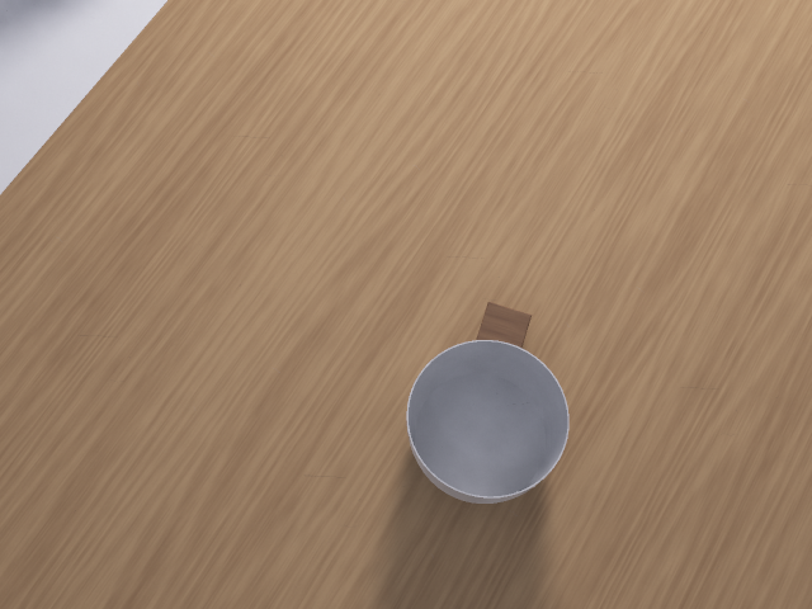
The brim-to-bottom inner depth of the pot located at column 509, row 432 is 81 millimetres.
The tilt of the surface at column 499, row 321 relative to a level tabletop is 0 degrees.
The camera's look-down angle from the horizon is 68 degrees.
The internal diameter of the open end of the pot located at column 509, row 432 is 162 millimetres.
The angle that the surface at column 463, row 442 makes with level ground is 0 degrees.
